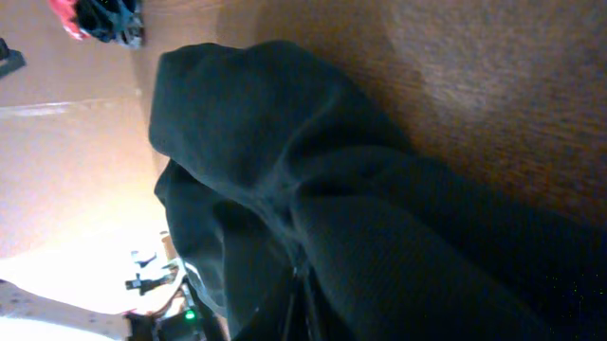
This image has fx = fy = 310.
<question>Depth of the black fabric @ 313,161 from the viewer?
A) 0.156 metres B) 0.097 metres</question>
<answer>B) 0.097 metres</answer>
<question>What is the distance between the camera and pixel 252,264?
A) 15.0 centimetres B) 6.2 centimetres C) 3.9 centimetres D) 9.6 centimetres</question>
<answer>A) 15.0 centimetres</answer>
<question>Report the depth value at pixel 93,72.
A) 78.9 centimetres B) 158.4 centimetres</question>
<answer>A) 78.9 centimetres</answer>
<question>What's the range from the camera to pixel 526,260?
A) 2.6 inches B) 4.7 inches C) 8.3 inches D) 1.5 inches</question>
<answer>A) 2.6 inches</answer>
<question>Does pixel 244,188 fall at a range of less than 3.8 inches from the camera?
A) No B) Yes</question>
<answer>A) No</answer>
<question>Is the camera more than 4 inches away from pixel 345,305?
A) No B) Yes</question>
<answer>A) No</answer>
